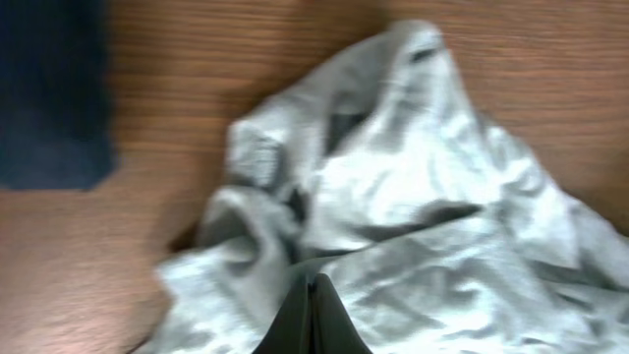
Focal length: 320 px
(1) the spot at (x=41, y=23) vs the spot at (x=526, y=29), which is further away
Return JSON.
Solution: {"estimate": "spot at (x=526, y=29)"}
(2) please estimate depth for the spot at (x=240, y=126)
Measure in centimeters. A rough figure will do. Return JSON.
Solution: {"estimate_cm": 15}
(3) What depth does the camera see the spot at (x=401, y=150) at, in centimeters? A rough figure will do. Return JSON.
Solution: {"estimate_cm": 15}
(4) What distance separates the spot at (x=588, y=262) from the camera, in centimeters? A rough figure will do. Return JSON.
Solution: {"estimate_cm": 20}
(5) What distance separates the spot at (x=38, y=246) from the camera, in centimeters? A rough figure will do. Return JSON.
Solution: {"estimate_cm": 15}
